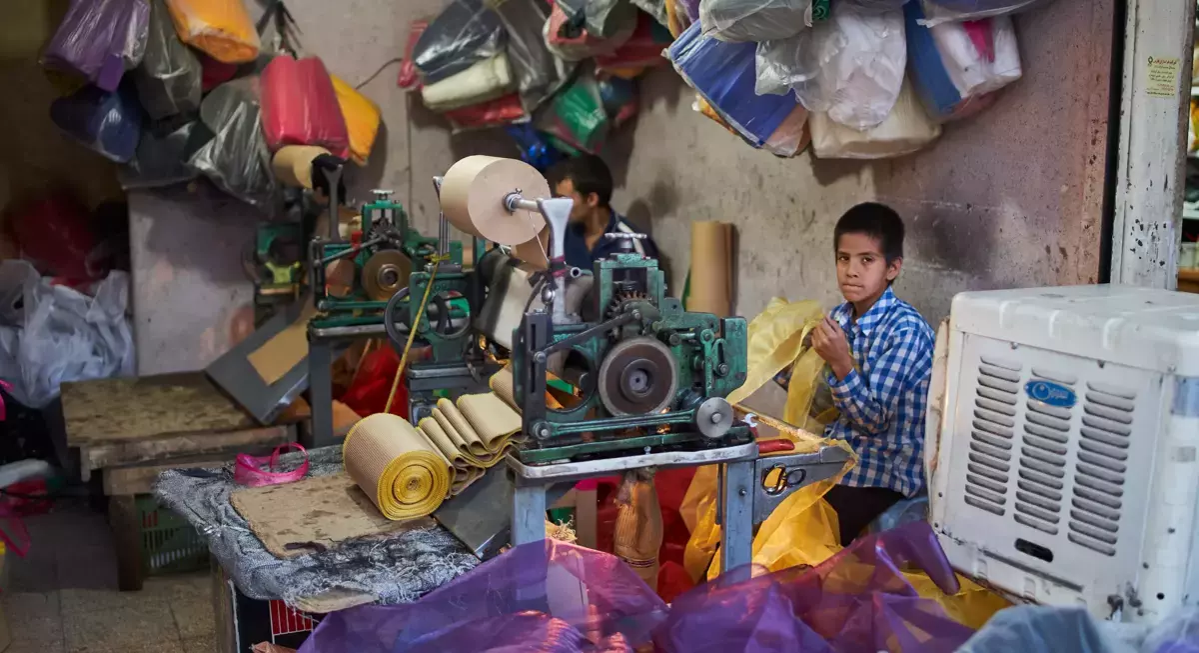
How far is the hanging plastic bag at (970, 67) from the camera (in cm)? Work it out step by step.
Endpoints: (906, 6), (1021, 75)
Physical span ≈ 31.5 cm
Apparent span = √((1021 - 906)² + (75 - 6)²) = 134 px
Focal length ≈ 1120 px
Distance = focal length × physical span / apparent span = 1120 × 31.5 / 134 = 263.3 cm
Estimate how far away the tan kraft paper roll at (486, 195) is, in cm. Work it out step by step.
Endpoints: (438, 196), (551, 196)
Physical span ≈ 22.4 cm
Apparent span = 551 - 438 = 113 px
Distance = focal length × physical span / apparent span = 1120 × 22.4 / 113 = 222.0 cm
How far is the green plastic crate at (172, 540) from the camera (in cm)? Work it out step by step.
Endpoints: (151, 494), (151, 575)
Physical span ≈ 27.3 cm
Apparent span = 575 - 494 = 81 px
Distance = focal length × physical span / apparent span = 1120 × 27.3 / 81 = 377.5 cm
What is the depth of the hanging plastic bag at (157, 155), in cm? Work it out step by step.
Endpoints: (117, 173), (197, 173)
Physical span ≈ 33.1 cm
Apparent span = 197 - 117 = 80 px
Distance = focal length × physical span / apparent span = 1120 × 33.1 / 80 = 463.4 cm
